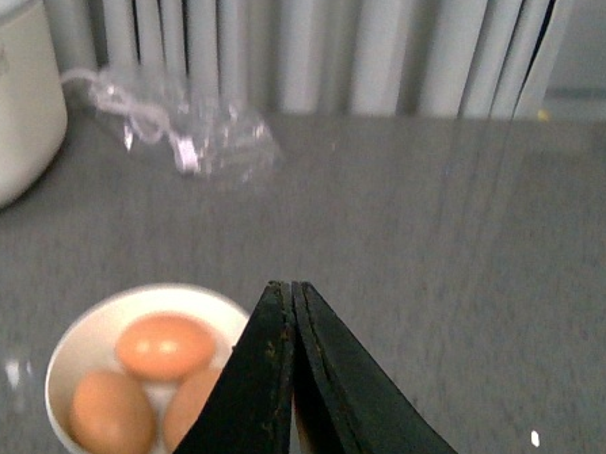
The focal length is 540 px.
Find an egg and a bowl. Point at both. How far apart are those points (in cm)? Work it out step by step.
Egg: at (113, 420), depth ≈ 26.8 cm
Bowl: at (86, 348), depth ≈ 31.0 cm
Gap in the image plane ≈ 3.3 cm
Depth gap = 31.0 − 26.8 = 4.2 cm
Straight-line distance = √(gap in the image plane² + depth gap²) = √(3.3² + 4.2²) = 5.3 cm
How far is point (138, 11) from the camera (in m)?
0.601
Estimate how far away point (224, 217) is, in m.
0.480
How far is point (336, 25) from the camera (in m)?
0.629
